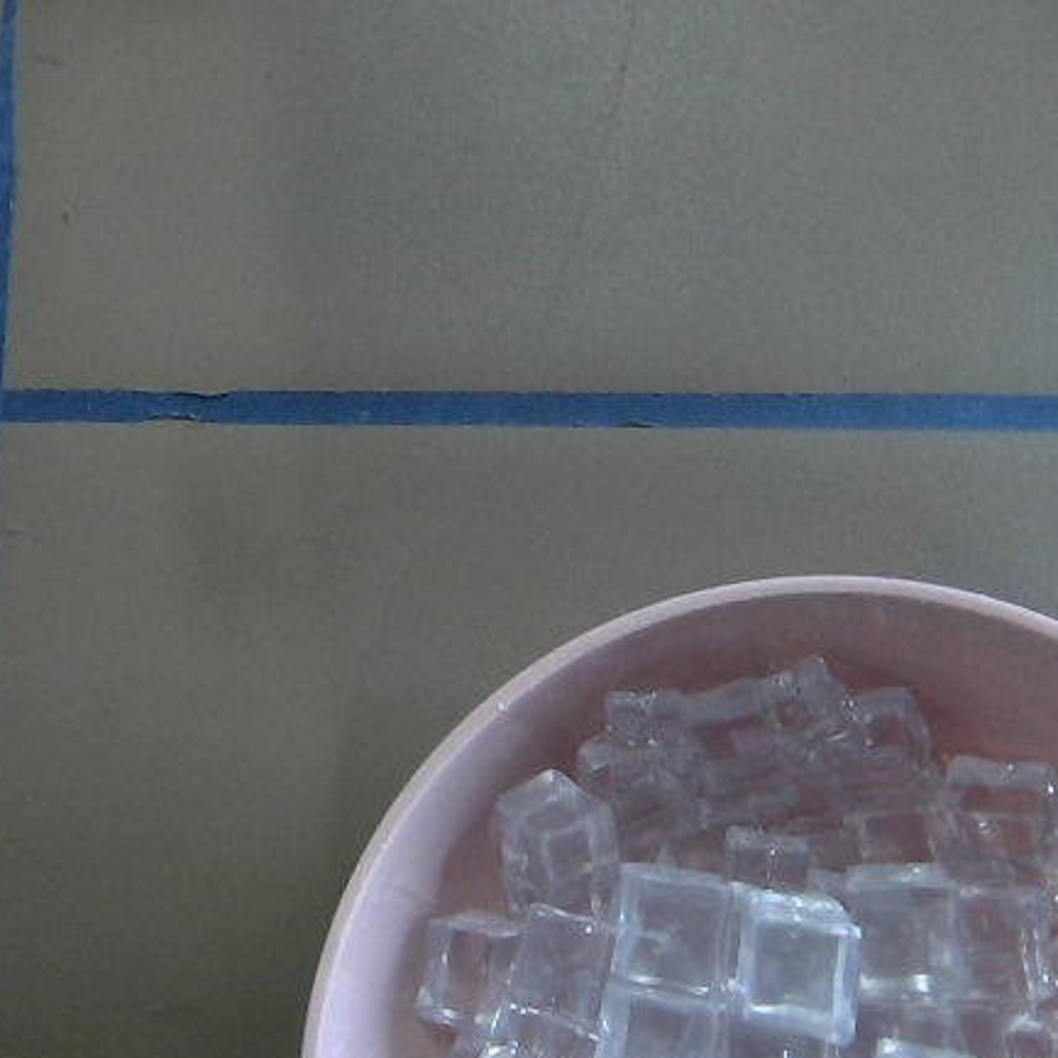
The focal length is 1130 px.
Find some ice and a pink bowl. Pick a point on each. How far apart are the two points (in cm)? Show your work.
Ice: pixel (555, 829), depth ≈ 26.8 cm
Pink bowl: pixel (1010, 682), depth ≈ 23.4 cm
Difference across the image ≈ 9.8 cm
Depth difference = 26.8 − 23.4 = 3.4 cm
Distance = √(difference across the image² + depth difference²) = √(9.8² + 3.4²) = 10.4 cm
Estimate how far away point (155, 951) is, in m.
0.318
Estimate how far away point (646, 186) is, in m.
0.325
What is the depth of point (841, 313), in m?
0.317
